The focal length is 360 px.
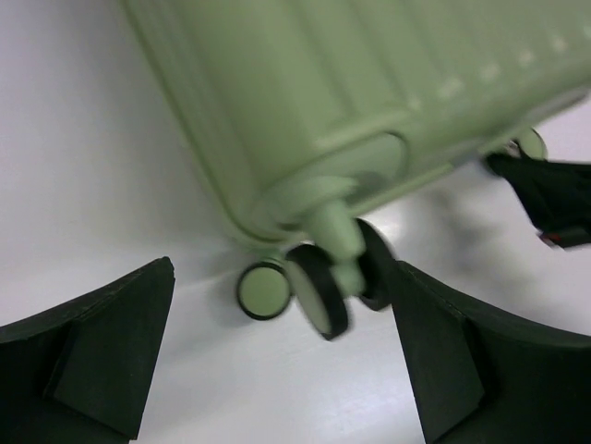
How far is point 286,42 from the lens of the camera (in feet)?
0.552

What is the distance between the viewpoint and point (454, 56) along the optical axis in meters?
0.194

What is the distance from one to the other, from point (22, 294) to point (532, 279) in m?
0.581

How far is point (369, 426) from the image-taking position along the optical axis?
0.384 metres

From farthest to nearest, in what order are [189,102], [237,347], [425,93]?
[237,347]
[189,102]
[425,93]

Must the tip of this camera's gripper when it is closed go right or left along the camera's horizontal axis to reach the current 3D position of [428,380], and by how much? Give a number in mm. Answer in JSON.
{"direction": "right", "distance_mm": 45}

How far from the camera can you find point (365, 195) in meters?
0.211

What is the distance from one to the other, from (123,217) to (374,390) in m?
0.323

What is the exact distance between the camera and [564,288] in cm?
48.2

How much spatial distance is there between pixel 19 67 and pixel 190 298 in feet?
0.974

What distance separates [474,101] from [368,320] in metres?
0.274

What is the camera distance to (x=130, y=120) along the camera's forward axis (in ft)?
1.273

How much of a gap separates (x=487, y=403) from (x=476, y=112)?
0.174 meters

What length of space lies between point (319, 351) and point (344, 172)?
10.53 inches

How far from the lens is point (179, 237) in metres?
0.376

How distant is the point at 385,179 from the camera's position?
20.1 centimetres

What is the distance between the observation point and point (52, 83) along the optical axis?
1.234 ft

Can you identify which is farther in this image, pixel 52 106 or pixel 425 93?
pixel 52 106

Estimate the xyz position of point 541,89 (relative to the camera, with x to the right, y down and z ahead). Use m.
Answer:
(0.149, -0.081, 0.219)

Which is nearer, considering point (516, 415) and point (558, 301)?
point (516, 415)

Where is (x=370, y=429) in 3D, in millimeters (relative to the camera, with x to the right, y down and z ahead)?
(77, 221, 384)

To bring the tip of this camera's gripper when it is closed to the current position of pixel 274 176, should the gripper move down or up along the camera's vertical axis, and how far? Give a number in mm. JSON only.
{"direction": "up", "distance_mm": 40}

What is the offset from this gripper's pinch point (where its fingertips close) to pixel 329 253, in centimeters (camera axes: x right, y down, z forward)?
(2.2, -0.3, 3.4)

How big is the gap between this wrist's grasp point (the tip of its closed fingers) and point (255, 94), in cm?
8.1

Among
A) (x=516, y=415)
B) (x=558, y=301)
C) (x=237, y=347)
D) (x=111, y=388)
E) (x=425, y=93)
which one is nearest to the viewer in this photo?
(x=516, y=415)

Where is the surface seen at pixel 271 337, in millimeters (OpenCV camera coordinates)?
(-28, 120, 379)

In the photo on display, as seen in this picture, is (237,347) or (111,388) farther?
(237,347)
